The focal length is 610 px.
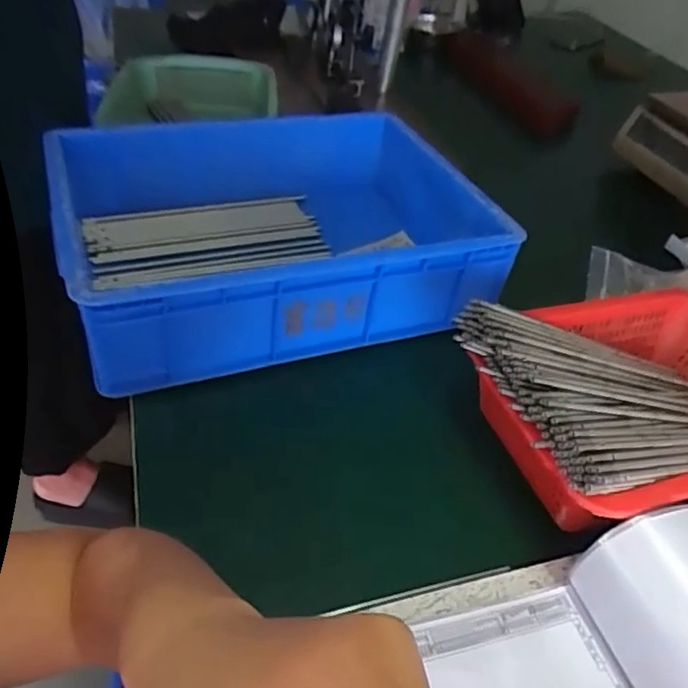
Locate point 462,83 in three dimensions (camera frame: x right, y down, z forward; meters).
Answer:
(0.202, -0.446, 1.035)

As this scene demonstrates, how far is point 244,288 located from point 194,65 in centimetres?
49.5

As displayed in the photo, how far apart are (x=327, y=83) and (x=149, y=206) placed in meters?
0.403

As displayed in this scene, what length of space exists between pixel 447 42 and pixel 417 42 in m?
0.057

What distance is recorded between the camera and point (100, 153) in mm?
603

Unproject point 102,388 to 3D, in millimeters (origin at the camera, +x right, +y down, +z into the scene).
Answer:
(-193, 35, 484)

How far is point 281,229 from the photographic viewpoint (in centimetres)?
69.2

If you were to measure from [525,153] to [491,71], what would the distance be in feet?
0.562

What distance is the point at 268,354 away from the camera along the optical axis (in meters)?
0.539

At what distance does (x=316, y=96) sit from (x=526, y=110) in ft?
1.164

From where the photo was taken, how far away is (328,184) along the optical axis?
0.722m

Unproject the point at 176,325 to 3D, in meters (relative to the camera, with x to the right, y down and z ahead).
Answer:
(-0.130, -0.014, 0.469)

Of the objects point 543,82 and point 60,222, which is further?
point 543,82

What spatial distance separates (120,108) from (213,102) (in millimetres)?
133

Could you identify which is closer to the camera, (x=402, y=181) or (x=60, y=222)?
(x=60, y=222)

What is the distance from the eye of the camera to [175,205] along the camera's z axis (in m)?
0.663

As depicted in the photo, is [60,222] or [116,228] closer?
[60,222]

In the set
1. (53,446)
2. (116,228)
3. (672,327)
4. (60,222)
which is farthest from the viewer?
(53,446)

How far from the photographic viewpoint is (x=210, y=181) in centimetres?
66.7

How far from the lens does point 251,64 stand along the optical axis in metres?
0.814

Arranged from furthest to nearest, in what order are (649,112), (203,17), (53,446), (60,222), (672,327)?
(203,17) → (53,446) → (649,112) → (672,327) → (60,222)

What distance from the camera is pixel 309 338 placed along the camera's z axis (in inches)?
21.71

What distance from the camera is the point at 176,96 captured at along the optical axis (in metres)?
0.852
